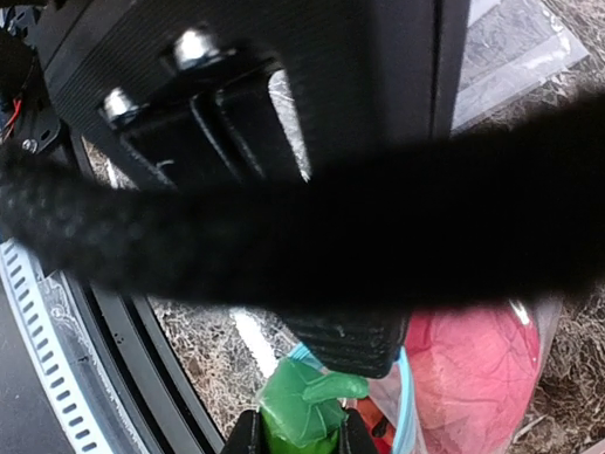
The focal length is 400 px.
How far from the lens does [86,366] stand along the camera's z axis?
24.9 cm

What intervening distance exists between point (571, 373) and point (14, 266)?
41.5 centimetres

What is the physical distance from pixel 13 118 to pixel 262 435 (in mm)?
356

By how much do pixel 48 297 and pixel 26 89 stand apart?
0.192 metres

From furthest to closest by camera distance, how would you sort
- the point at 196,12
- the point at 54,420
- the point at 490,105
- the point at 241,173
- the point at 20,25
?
1. the point at 20,25
2. the point at 54,420
3. the point at 490,105
4. the point at 241,173
5. the point at 196,12

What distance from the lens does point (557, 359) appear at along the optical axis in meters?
0.201

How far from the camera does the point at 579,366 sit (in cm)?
19.7

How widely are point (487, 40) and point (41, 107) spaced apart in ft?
1.179

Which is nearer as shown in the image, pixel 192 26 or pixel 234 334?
pixel 192 26

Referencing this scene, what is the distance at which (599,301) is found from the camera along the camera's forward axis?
0.200 meters

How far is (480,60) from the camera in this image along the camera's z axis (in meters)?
0.233

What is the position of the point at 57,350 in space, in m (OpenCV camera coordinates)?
(-0.185, 0.094, 0.255)

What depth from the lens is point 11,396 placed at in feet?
0.850

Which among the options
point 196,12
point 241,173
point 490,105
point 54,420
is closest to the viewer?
point 196,12

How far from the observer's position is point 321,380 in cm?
8.4

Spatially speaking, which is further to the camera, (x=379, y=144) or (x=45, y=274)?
(x=45, y=274)

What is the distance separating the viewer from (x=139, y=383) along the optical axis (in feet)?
0.796

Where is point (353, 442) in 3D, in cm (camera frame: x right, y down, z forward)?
(1.1, 4.5, 7.6)

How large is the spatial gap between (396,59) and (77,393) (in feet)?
1.015

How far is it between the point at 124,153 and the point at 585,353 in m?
0.262

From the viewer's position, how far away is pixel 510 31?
0.231 m

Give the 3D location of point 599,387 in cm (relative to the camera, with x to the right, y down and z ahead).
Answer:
(18.8, 10.2, 19.2)

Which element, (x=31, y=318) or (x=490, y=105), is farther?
(x=31, y=318)
